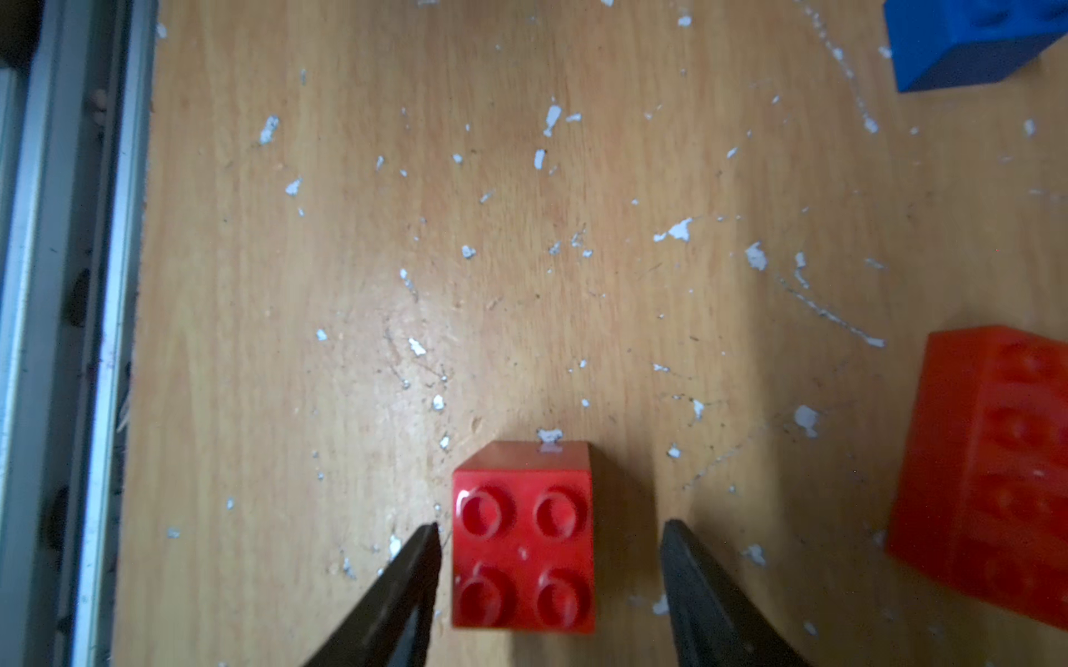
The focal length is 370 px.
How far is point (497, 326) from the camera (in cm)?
12.5
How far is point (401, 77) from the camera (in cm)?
13.9
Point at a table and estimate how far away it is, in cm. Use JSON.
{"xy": [346, 289], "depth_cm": 13.2}
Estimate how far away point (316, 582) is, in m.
0.122
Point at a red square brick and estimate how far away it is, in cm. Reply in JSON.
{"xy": [523, 549], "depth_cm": 8.0}
